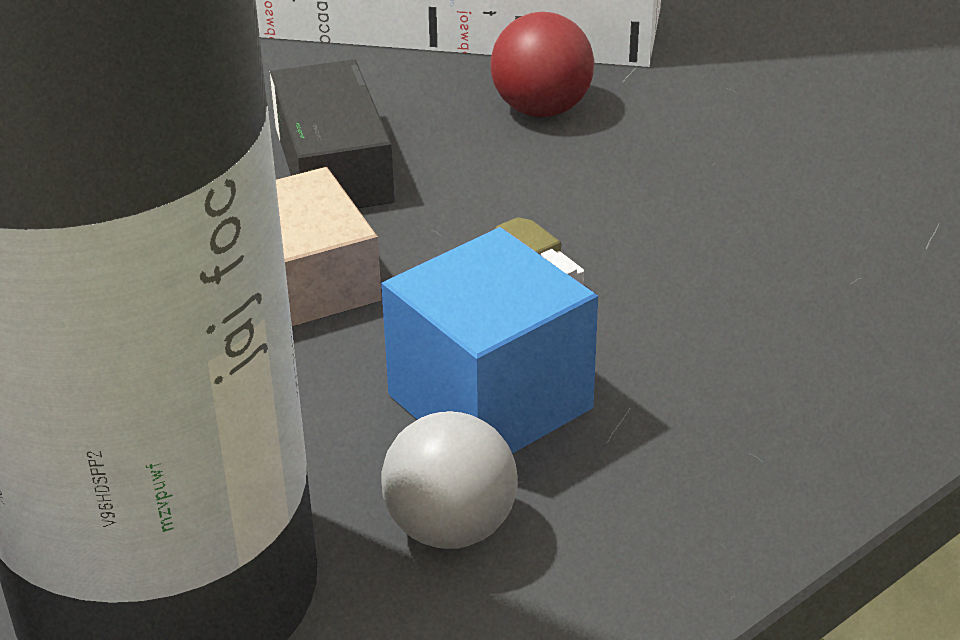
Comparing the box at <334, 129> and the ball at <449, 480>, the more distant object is the box.
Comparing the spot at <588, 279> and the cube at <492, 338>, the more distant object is the spot at <588, 279>.
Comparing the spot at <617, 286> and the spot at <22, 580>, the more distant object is the spot at <617, 286>.
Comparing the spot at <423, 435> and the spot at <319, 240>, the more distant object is the spot at <319, 240>.
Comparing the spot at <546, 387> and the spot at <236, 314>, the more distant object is the spot at <546, 387>.
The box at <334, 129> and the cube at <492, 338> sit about 164 mm from each other.
